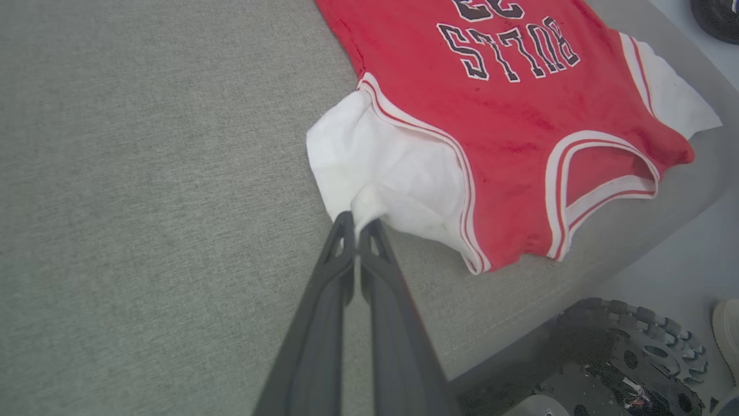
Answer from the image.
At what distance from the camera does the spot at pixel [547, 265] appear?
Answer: approximately 204mm
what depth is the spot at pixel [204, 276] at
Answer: approximately 149mm
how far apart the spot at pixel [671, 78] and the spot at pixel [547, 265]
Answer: approximately 282mm
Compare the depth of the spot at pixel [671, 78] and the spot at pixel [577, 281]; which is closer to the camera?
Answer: the spot at pixel [577, 281]
